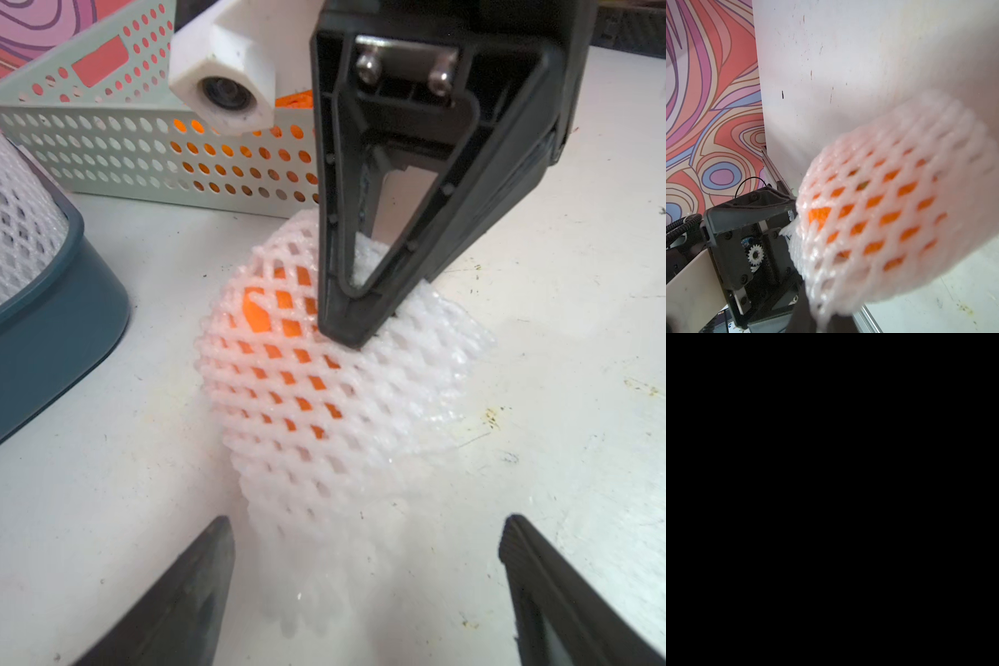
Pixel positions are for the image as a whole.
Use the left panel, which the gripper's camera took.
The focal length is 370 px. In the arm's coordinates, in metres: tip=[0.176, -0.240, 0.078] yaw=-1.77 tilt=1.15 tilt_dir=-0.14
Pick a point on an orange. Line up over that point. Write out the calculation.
Orange: pixel (272, 315)
Spot straight below the gripper: (391, 577)
Error right in the picture ≈ -0.028 m
Error up in the picture ≈ 0.057 m
Picture right, in the arm's axes = (cos(yaw), sin(yaw)) = (cos(-1.77), sin(-1.77)) = (-0.198, -0.980)
Picture up, in the arm's axes = (-sin(yaw), cos(yaw)) = (0.980, -0.198)
Move = error right × picture right + error up × picture up = -0.028 × (-0.198, -0.980) + 0.057 × (0.980, -0.198) = (0.061, 0.016) m
Target = tip + move = (0.176, -0.240) + (0.061, 0.016) = (0.237, -0.224) m
Distance to move = √(0.061² + 0.016²) = 0.063 m
Lined up before the move (within 0.02 m)? 0.063 ≥ 0.02, so no
